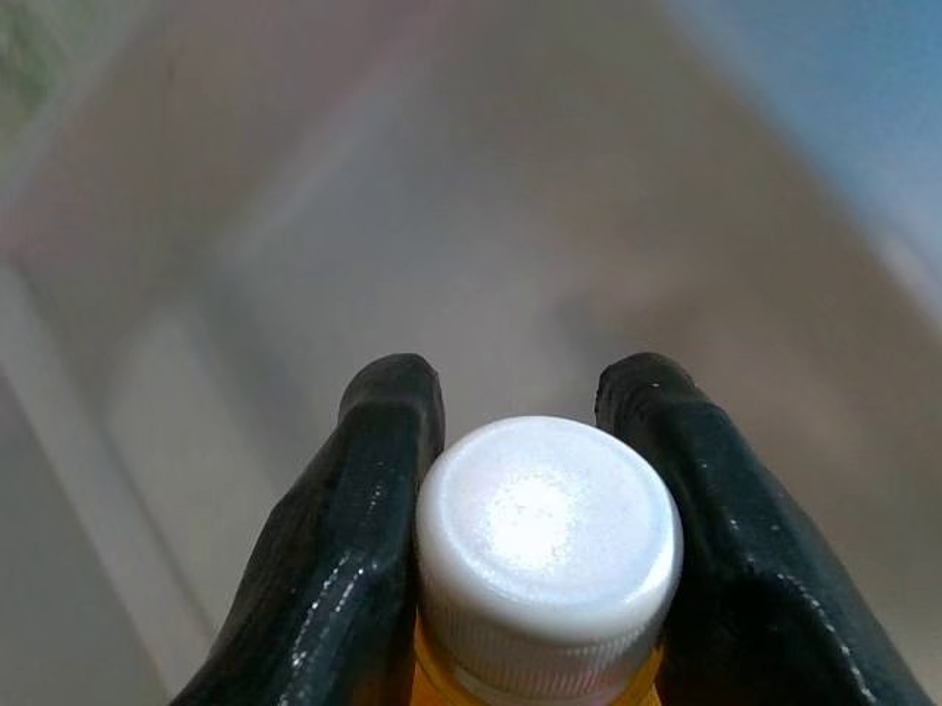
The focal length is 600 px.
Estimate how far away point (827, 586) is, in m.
0.055
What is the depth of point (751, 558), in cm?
5.6
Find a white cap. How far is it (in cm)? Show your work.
Location: (548, 525)
Opposite edges: (420, 560), (680, 560)
Size in pixels = 680 - 420 = 260 px
Physical size ≈ 2.6 cm
Distance from the camera = focal length * physical size / size in pixels = 600 * 2.6 / 260 = 6.0 cm
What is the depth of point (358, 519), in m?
0.060
